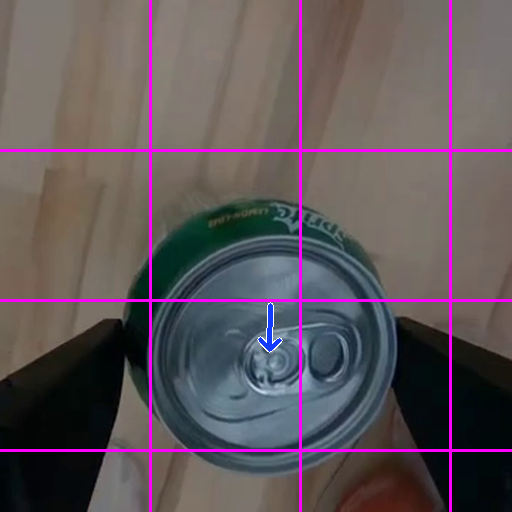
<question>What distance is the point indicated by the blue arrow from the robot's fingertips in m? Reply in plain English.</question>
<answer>Straight-line range from the fingertips to the point indicated by the blue arrow: 0.013 m.</answer>
